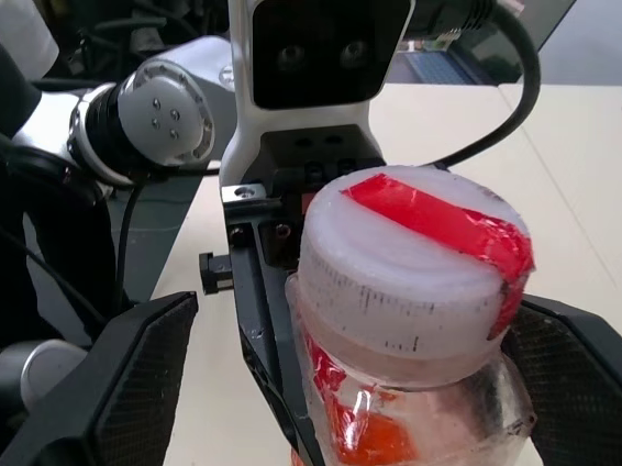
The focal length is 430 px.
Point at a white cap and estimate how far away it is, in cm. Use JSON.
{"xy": [403, 307], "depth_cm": 6.6}
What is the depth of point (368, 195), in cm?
8.1
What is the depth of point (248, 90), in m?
0.127
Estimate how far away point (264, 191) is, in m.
0.142
